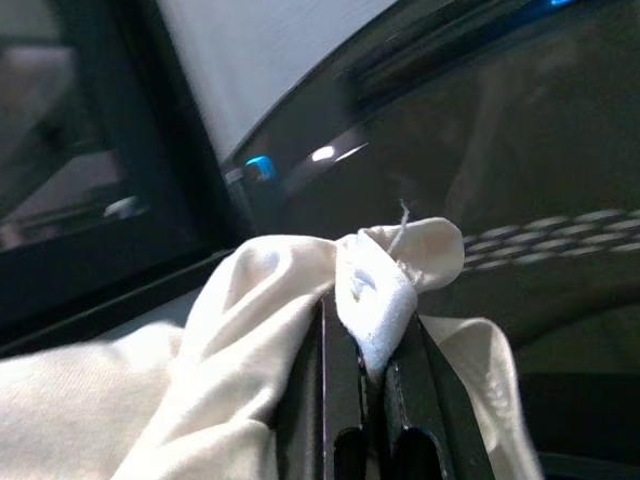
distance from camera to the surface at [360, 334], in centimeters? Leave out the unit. 7.8
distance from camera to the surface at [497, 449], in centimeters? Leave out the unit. 8.3
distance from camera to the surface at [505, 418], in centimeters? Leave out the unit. 8.8
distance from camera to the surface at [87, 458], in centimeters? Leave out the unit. 8.8
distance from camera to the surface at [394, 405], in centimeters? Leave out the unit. 7.0
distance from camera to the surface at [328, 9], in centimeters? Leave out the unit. 48.7
